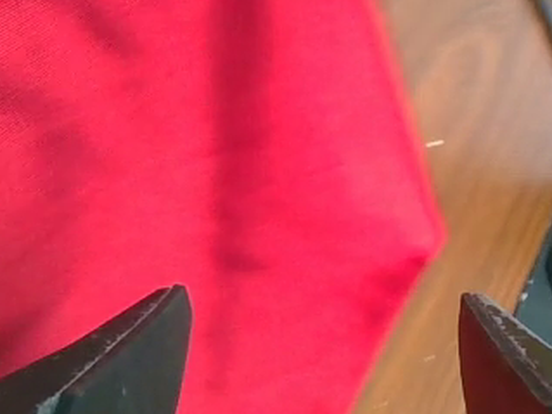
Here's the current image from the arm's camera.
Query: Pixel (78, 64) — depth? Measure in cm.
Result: 18.0 cm
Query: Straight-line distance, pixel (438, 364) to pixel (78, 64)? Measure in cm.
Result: 25.6 cm
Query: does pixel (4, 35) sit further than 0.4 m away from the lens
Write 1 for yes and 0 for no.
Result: 0
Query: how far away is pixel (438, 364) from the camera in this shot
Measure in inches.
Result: 14.1 in
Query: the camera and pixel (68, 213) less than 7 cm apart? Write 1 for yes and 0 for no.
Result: 0
